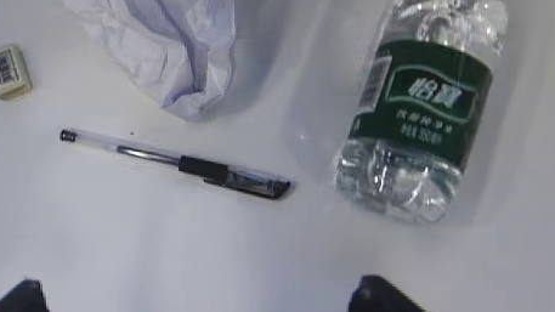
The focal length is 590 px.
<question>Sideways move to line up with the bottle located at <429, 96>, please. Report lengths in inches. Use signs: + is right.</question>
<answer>4.6</answer>
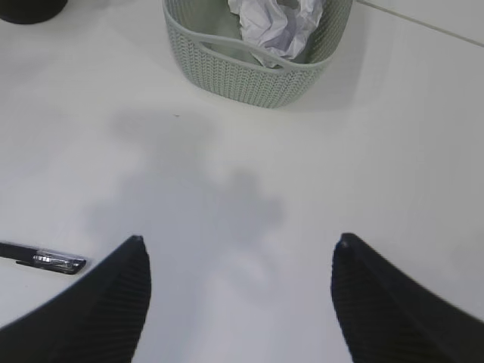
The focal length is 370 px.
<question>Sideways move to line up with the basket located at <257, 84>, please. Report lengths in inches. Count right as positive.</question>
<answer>0.8</answer>
